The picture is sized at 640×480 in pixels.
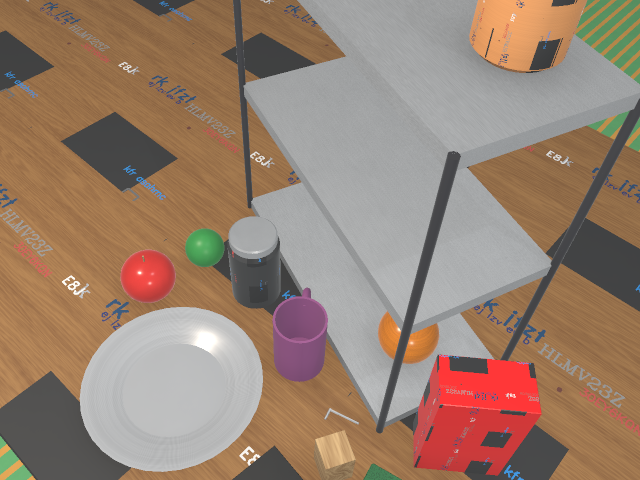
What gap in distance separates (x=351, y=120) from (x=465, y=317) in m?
0.326

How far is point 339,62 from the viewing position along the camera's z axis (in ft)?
2.877

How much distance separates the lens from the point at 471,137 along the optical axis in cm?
44.8

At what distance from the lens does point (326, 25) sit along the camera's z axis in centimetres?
55.0

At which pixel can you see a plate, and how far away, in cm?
(171, 389), 80.8 cm

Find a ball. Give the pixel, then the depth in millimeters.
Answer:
(204, 247), 898 millimeters

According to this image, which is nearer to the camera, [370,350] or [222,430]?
[222,430]

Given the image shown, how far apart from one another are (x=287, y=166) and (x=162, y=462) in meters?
0.534

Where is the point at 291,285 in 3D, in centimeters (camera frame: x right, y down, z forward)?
(-4.2, 6.6, 92.4)

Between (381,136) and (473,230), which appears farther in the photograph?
(381,136)

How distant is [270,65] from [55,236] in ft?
1.802

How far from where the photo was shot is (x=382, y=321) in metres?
0.808

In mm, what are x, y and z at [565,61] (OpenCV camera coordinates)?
(199, -144, 513)

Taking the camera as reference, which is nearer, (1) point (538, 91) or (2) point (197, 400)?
(1) point (538, 91)

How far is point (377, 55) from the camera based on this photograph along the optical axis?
508 mm

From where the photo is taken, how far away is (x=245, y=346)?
0.836 meters

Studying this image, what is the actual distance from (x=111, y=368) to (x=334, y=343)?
0.290m

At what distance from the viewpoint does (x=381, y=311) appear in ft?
2.890

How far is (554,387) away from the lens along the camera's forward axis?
2.740ft
